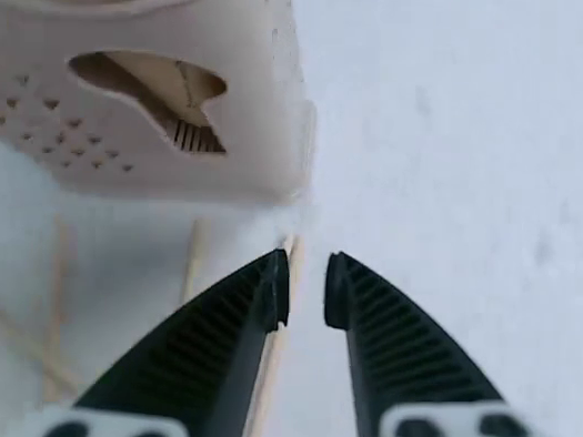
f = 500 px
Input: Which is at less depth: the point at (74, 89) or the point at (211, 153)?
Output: The point at (74, 89).
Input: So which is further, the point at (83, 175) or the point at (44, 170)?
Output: The point at (44, 170).
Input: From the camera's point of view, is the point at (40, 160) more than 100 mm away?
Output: Yes.
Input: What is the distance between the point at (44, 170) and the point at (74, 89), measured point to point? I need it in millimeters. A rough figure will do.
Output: 152 mm.
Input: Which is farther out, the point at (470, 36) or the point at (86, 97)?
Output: The point at (470, 36).
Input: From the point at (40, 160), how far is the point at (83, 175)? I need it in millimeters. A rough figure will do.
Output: 22 mm.
